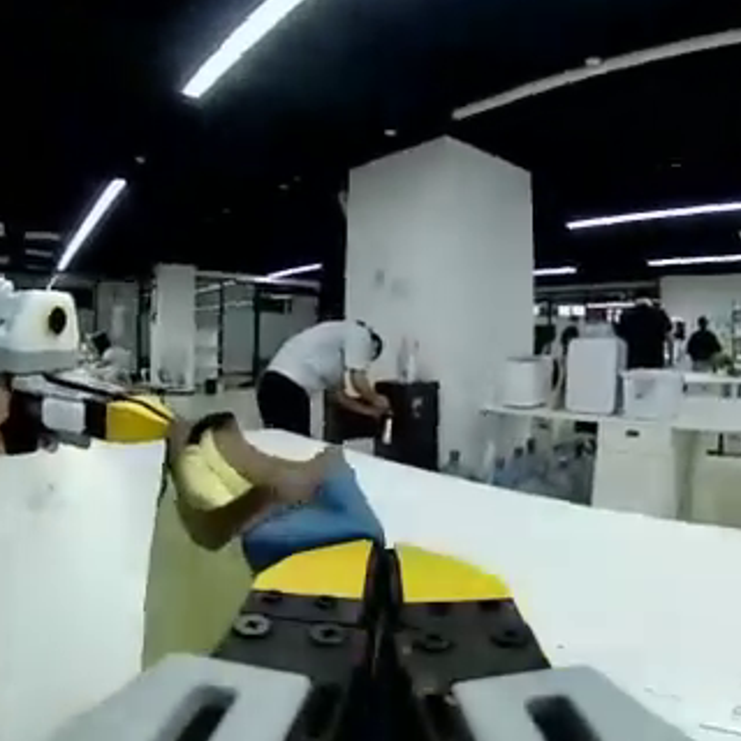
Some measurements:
Prompt: If the white strip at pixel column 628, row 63 tows the white column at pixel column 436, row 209 behind it, which way is the pair heading in the image, right or left?
Response: right

Prompt: Which way in the image would the white column need to slide to cover the white strip, left or right?
Response: right

Prompt: Suppose someone insists the white column is not farther from the camera than the white strip. Are they right or wrong?
Response: wrong

Prompt: With only the camera's flash as light, would the white column receive more flash light than the white strip?
Response: no

